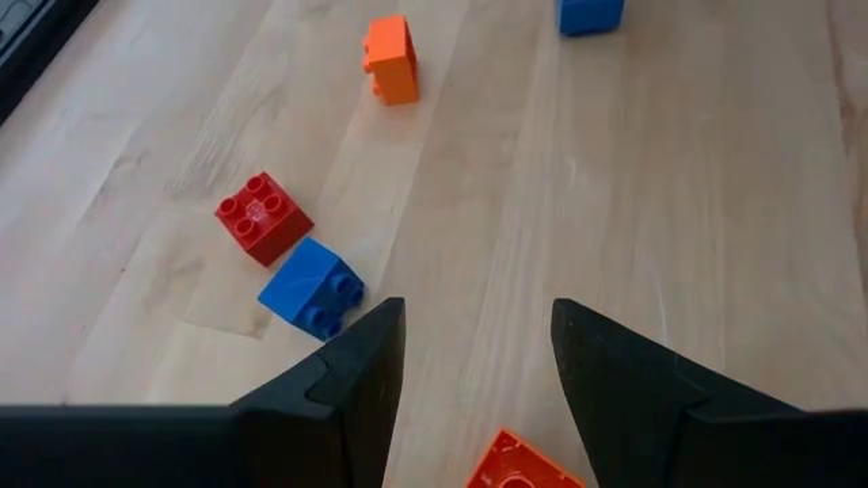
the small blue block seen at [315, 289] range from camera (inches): 7
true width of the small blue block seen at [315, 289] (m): 0.03
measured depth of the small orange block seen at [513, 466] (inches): 6
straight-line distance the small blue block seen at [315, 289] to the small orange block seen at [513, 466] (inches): 4
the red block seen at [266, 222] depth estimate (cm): 20
